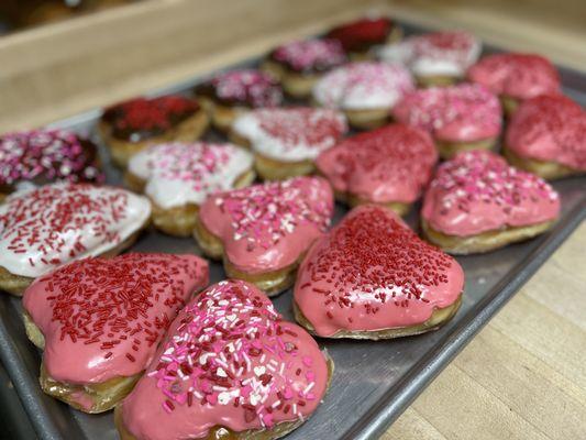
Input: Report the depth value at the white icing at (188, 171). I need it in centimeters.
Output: 52 centimeters
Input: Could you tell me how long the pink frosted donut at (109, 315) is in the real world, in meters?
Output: 0.10 meters
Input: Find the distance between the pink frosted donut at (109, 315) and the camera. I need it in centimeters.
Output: 41 centimeters
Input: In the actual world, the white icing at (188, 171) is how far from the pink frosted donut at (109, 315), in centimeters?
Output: 14 centimeters
